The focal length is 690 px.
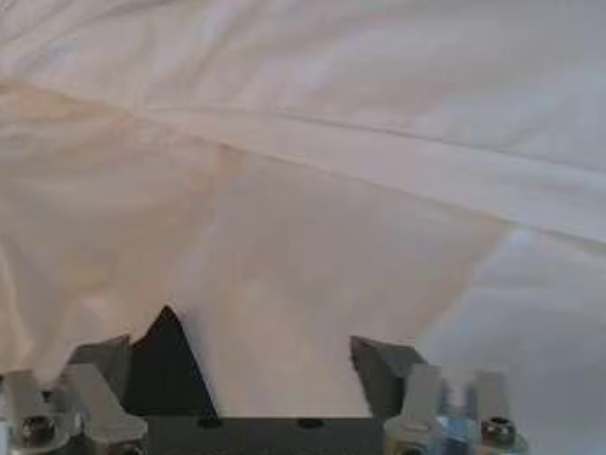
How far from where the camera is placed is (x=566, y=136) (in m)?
0.274

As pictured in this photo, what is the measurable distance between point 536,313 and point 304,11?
201 mm

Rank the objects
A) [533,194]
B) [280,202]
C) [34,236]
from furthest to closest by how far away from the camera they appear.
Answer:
1. [34,236]
2. [280,202]
3. [533,194]

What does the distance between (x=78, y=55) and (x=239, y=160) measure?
0.223m

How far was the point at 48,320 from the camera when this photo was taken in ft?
1.302

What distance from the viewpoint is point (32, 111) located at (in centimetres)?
70.4

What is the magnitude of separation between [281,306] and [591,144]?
0.465 feet

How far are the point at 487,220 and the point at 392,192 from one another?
0.053 metres

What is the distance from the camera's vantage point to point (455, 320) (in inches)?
10.86

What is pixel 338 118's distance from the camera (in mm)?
346

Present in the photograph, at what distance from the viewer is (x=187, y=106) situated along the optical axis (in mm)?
448

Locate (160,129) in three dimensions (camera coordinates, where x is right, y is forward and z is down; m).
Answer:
(-0.112, 0.528, -0.077)

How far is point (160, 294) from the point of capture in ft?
1.189

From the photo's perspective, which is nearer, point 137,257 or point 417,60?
point 417,60

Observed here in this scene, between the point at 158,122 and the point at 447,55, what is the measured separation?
26.4cm

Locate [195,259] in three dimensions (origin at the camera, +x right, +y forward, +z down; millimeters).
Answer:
(-58, 369, 17)

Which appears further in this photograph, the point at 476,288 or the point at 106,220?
the point at 106,220

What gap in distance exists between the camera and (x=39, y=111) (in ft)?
2.269

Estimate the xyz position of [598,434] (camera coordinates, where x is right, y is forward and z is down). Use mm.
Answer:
(92, 234, 65)

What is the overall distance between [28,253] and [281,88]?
0.218 metres

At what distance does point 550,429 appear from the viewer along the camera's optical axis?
0.777 ft

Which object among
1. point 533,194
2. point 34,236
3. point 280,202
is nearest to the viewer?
point 533,194

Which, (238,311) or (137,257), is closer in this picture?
(238,311)
